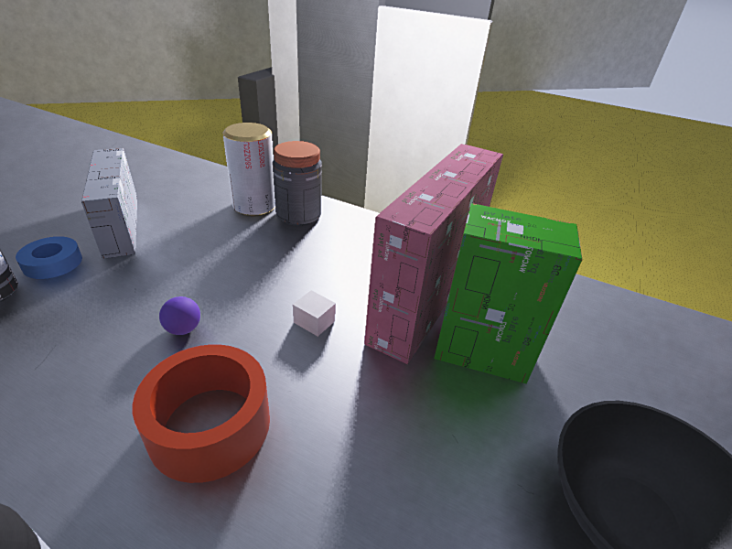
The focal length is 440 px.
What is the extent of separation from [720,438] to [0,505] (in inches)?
21.20

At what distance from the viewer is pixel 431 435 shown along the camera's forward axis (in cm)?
38.7

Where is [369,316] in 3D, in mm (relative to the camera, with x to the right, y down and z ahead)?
(3, 42, 440)

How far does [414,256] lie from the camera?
1.224 feet

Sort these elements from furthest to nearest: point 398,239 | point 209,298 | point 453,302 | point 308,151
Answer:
point 308,151 → point 209,298 → point 453,302 → point 398,239

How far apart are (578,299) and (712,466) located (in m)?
0.241

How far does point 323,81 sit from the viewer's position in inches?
64.59

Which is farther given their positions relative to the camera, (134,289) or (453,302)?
(134,289)

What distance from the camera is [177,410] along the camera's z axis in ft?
1.278

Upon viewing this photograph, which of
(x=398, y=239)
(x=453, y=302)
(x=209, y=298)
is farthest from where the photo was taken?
(x=209, y=298)

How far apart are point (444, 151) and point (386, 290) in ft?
4.174

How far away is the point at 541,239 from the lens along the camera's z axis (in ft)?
1.197

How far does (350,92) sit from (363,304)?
1.303m

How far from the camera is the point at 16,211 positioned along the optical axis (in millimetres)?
630

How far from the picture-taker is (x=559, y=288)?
36.6 cm

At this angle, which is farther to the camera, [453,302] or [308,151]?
[308,151]

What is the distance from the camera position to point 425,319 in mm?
450

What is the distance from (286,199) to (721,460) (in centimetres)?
54.0

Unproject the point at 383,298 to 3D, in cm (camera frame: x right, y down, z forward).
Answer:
(1.7, 2.3, 41.7)

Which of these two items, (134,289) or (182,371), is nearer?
(182,371)

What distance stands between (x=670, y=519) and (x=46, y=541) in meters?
0.457

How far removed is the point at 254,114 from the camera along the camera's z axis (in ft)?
5.663

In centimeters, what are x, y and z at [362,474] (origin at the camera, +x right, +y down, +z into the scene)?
(-0.3, 16.2, 35.4)
